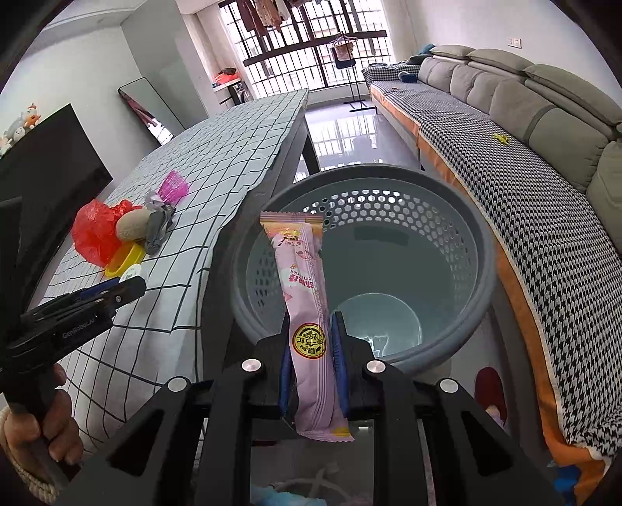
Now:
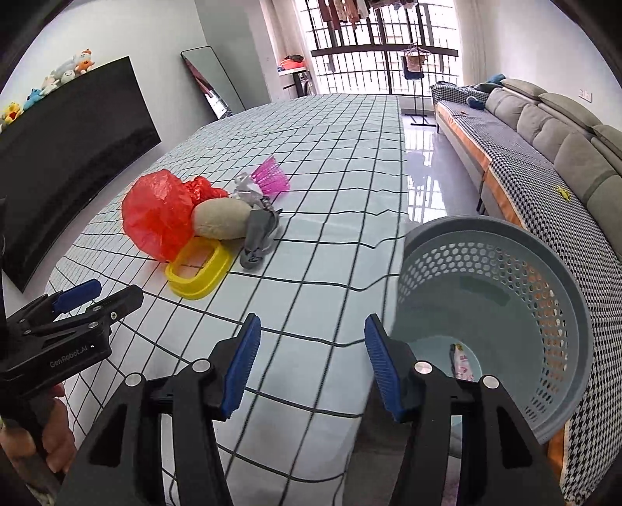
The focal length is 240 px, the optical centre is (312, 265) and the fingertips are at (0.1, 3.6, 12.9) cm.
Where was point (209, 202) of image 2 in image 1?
[125, 215]
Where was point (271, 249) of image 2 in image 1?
[166, 238]
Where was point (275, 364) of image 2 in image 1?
[155, 309]
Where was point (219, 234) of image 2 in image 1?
[131, 236]
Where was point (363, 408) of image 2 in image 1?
[193, 321]
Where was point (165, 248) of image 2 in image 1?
[103, 256]
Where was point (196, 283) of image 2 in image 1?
[119, 273]
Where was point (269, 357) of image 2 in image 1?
[153, 305]
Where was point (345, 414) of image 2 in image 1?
[181, 326]
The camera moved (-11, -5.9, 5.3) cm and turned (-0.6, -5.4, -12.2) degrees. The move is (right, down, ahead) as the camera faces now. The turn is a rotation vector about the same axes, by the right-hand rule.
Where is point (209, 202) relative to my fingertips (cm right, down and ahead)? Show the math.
In image 1: (125, 215)
Lens distortion: too large to triangulate
Depth by eye ≈ 21.6 cm
Right of the camera ≈ -10.2 cm
Down from the camera ≈ -6.3 cm
From the fingertips = (right, down, depth) − fingertips = (-10.2, -6.3, 21.6) − (0.1, 3.6, 12.9) = (-10.3, -9.9, 8.7) cm
Would closing now pinch that exact spot? no
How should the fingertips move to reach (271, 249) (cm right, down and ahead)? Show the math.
In image 1: (166, 238)
Lens distortion: too large to triangulate
Depth by eye ≈ 23.0 cm
Right of the camera = (x − centre x) × depth / focal length = (271 − 312) × 23.0 / 240 = -3.9 cm
Down from the camera = (y − centre y) × depth / focal length = (249 − 265) × 23.0 / 240 = -1.5 cm
From the fingertips = (right, down, depth) − fingertips = (-3.9, -1.5, 23.0) − (0.1, 3.6, 12.9) = (-4.0, -5.1, 10.1) cm
Would closing now pinch that exact spot? no
